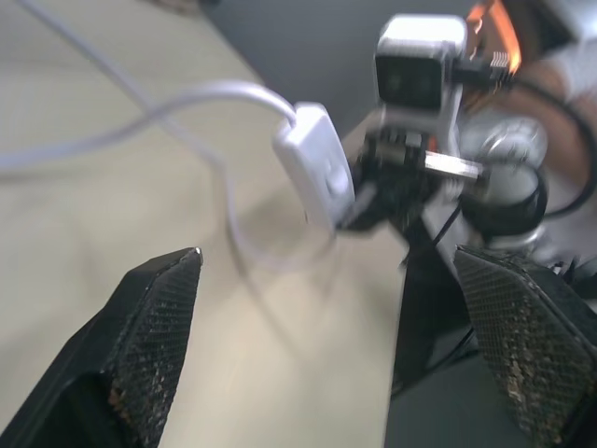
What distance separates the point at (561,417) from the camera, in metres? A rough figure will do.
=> ~0.06 metres
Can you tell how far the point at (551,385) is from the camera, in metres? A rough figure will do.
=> ~0.06 metres
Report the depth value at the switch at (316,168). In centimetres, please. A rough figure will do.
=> ~18 centimetres
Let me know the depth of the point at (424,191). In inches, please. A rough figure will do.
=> ~9 inches
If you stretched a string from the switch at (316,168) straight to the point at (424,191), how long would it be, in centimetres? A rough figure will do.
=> ~10 centimetres
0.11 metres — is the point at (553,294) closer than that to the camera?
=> yep
